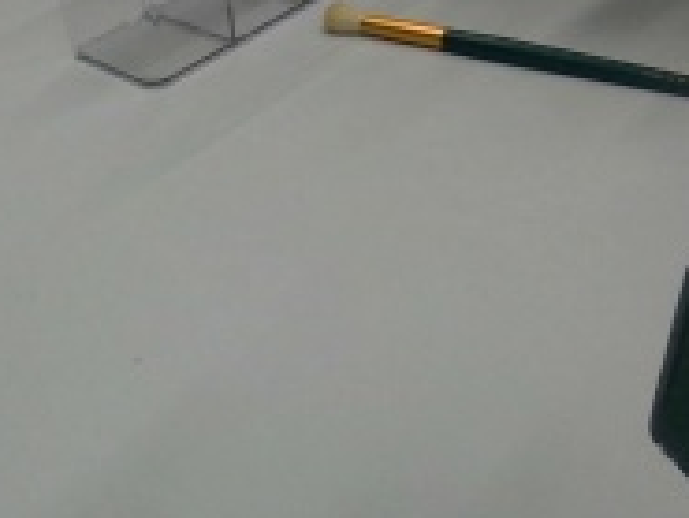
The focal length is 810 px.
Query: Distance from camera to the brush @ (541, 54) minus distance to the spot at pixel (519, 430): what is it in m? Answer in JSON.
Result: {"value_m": 0.122}
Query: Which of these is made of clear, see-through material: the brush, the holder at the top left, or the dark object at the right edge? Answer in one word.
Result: Holder
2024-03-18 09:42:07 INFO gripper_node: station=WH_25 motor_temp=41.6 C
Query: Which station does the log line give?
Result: WH_25
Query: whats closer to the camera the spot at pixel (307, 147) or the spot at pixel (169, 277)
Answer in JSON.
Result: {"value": "spot at pixel (169, 277)"}
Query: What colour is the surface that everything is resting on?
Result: Light grey or off-white
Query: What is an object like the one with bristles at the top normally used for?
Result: It is used for applying or spreading something such as makeup or paint.
